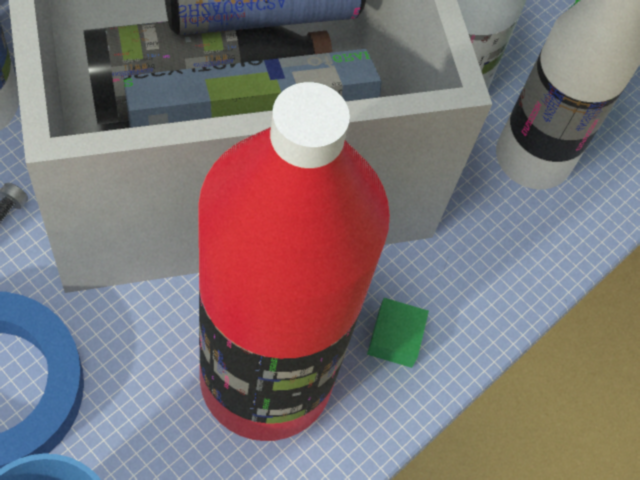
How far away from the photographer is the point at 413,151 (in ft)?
2.004

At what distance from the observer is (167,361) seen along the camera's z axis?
0.670 meters

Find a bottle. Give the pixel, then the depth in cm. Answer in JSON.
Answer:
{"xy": [285, 265], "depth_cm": 43.6}

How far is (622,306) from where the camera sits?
1.634 meters

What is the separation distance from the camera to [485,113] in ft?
1.931

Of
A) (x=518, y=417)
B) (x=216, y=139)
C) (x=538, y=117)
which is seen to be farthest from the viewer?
(x=518, y=417)

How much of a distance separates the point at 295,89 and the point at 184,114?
0.846 ft

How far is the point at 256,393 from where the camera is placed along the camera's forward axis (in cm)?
56.9

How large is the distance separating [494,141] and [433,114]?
20.9 cm

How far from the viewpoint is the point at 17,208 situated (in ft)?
2.315

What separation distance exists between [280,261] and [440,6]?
24.6 cm

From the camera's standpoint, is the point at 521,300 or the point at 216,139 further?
the point at 521,300

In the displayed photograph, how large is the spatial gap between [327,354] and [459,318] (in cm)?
19.7

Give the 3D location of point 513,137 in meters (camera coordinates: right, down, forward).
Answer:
(0.139, -0.074, 0.731)

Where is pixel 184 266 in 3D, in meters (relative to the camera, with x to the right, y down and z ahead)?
(-0.092, 0.018, 0.686)

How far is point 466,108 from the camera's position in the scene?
1.899 feet

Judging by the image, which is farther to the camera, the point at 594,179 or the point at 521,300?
the point at 594,179

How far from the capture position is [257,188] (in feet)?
1.386
